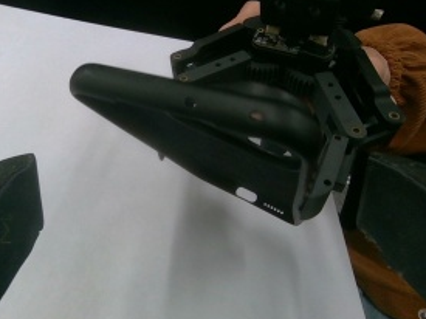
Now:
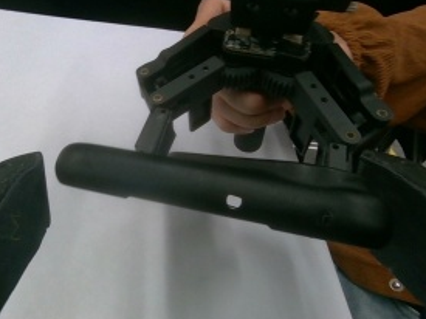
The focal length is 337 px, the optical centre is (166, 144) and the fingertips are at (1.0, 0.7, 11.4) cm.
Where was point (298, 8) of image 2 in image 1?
[320, 8]
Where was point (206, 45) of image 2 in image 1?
[238, 41]
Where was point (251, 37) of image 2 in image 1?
[279, 36]
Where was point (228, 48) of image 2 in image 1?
[256, 43]
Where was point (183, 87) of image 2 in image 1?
[209, 72]
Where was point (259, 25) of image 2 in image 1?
[286, 23]
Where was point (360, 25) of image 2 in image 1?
[404, 46]
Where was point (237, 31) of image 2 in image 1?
[267, 29]
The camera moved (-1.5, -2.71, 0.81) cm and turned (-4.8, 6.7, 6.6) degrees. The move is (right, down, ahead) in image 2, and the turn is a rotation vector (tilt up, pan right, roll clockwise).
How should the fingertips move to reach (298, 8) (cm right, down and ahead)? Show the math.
Same point in image 1: (320, 8)
Lens distortion: small
With the camera's turn undone = (320, 8) rotated by (4.8, -6.7, -6.6) degrees = (262, -34)
Parallax in y = -34 - 8 = -42 px
Pixels from centre = -34 - 144 = -178 px
Depth = (focal length * move down - pixels from centre * move ahead) / parallax = (337 * (-2.71) - (-178) * 0.81) / (-42) = (-913.27 - (-144.18)) / (-42) = -769.09 / (-42) = 18.3 cm
Right of the camera = (x - centre x) * depth / focal length = (298 - 166) * 18.3 / 337 = 7.2 cm
Down from the camera = (y - centre y) * depth / focal length = (8 - 144) * 18.3 / 337 = -7.4 cm
From the fingertips = (right, down, depth) - fingertips = (7.2, -7.4, 18.3) - (1.0, 0.7, 11.4) = (6.2, -8.1, 6.9) cm
Between the fingers? no
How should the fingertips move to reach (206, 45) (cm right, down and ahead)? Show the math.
Same point in image 1: (238, 41)
Lens distortion: small
With the camera's turn undone = (238, 41) rotated by (4.8, -6.7, -6.6) degrees = (185, 6)
Parallax in y = 6 - 45 = -39 px
Pixels from centre = 6 - 144 = -138 px
Depth = (focal length * move down - pixels from centre * move ahead) / parallax = (337 * (-2.71) - (-138) * 0.81) / (-39) = (-913.27 - (-111.78)) / (-39) = -801.49 / (-39) = 20.6 cm
Right of the camera = (x - centre x) * depth / focal length = (206 - 166) * 20.6 / 337 = 2.4 cm
Down from the camera = (y - centre y) * depth / focal length = (45 - 144) * 20.6 / 337 = -6.1 cm
From the fingertips = (right, down, depth) - fingertips = (2.4, -6.1, 20.6) - (1.0, 0.7, 11.4) = (1.4, -6.8, 9.2) cm
Between the fingers? no
